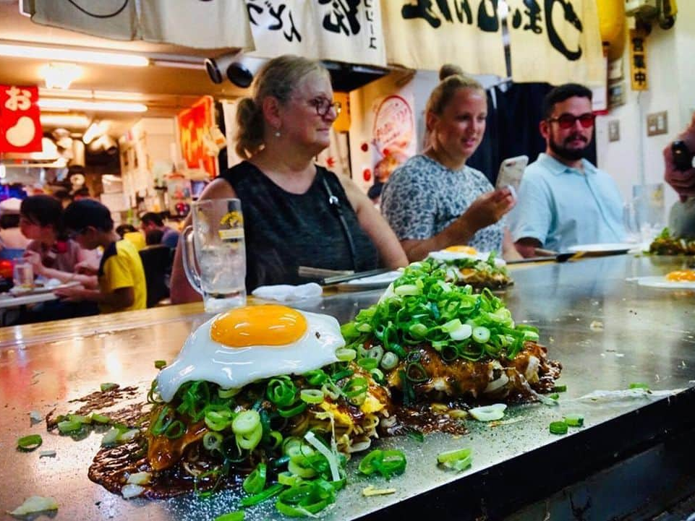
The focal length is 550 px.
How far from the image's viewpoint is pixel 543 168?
14.6 ft

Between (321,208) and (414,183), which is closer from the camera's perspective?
(321,208)

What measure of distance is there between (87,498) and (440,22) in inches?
164

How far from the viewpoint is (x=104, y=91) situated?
786cm

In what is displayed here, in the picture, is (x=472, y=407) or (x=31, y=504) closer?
(x=31, y=504)

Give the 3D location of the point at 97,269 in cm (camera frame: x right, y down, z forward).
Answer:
(-252, 9, 555)

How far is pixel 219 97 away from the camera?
802 centimetres

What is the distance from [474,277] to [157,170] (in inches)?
345

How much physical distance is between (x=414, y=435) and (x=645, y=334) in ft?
2.73

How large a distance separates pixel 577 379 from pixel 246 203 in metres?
2.01

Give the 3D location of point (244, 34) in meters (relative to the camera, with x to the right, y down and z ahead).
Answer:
(-0.62, -1.38, 3.35)

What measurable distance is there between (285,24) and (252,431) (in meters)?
3.38

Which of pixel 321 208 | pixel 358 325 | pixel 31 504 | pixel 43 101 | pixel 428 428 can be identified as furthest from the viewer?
pixel 43 101

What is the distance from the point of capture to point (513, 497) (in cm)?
76

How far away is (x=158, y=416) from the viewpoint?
2.75ft

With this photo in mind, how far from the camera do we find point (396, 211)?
138 inches

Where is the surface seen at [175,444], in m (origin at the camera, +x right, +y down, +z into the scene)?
(-0.25, 0.27, 0.80)

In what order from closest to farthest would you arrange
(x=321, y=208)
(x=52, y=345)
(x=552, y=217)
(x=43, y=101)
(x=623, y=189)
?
(x=52, y=345), (x=321, y=208), (x=552, y=217), (x=623, y=189), (x=43, y=101)

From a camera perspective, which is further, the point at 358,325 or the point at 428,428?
the point at 358,325

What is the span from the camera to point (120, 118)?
10.1 m

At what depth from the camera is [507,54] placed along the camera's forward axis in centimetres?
626

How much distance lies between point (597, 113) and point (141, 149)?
783cm

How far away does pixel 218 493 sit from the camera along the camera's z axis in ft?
2.38
